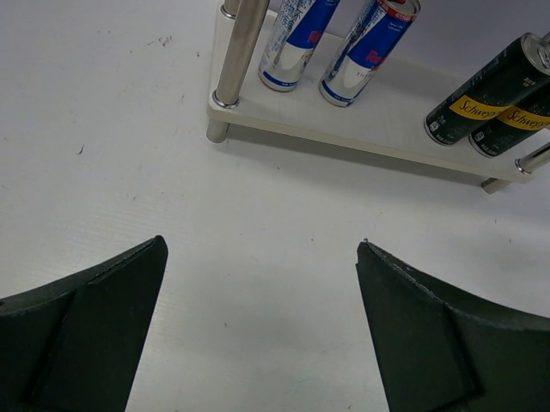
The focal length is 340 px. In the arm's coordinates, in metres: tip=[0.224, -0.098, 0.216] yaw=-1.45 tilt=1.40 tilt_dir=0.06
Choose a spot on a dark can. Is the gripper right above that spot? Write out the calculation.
Dark can: pixel (518, 72)
Spot straight below the gripper: (191, 324)
Error right in the image: about 0.277 m
Error up in the image: about 0.243 m
Image right, in the arm's axes = (cos(yaw), sin(yaw)) = (cos(-1.45), sin(-1.45)) = (0.121, -0.993)
Image up, in the arm's axes = (-sin(yaw), cos(yaw)) = (0.993, 0.121)
Move = error right * image right + error up * image up = 0.277 * (0.121, -0.993) + 0.243 * (0.993, 0.121) = (0.275, -0.246) m
Goal = tip + move = (0.224, -0.098) + (0.275, -0.246) = (0.499, -0.344) m
Length of the move = sqrt(0.275^2 + (-0.246)^2) = 0.369 m
Lined up (within 0.02 m)? 0.369 >= 0.02, so no
